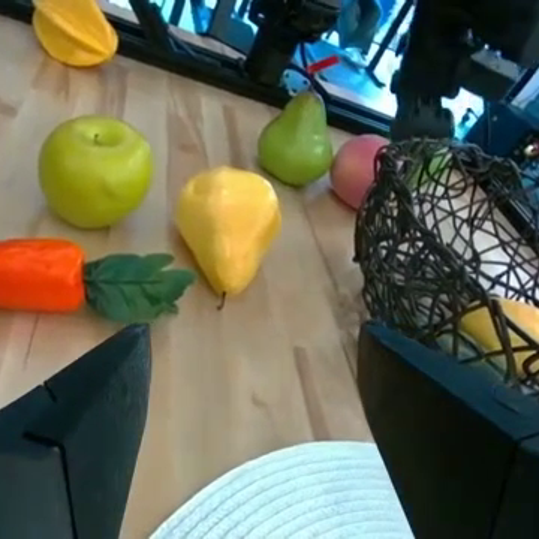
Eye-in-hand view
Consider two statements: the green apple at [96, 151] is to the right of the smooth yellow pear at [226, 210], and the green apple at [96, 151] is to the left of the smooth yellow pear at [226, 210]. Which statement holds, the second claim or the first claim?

The second claim

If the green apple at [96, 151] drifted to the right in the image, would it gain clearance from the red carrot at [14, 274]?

Yes

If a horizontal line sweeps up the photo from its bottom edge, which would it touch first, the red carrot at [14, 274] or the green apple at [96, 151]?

The red carrot

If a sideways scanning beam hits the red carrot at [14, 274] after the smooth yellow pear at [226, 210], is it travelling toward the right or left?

Left

